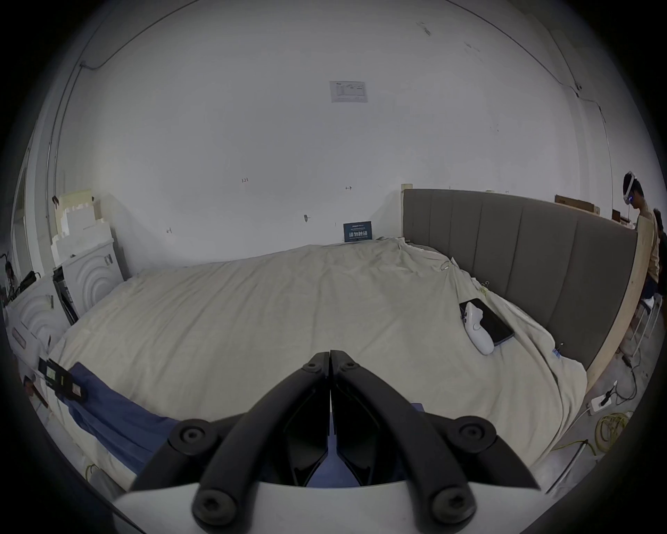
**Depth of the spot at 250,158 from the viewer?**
Looks like 984 mm.

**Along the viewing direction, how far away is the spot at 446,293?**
Somewhere near 511 mm.

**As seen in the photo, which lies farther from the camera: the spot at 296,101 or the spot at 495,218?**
The spot at 296,101.

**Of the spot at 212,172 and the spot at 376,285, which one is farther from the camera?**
The spot at 212,172 is deeper.

